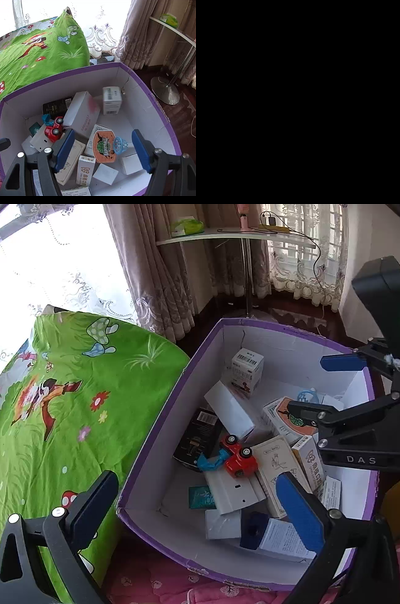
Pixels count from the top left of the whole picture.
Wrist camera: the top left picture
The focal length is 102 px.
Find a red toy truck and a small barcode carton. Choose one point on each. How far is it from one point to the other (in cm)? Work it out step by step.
Red toy truck: pixel (53, 131), depth ≈ 17.1 cm
Small barcode carton: pixel (112, 101), depth ≈ 21.3 cm
Offset in the image plane ≈ 12.6 cm
Depth offset = 21.3 − 17.1 = 4.2 cm
Distance = √(offset in the image plane² + depth offset²) = √(12.6² + 4.2²) = 13.3 cm
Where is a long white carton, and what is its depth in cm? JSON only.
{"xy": [83, 114], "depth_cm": 20.8}
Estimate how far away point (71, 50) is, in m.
0.25
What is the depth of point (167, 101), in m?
0.98
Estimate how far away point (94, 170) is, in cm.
16.9
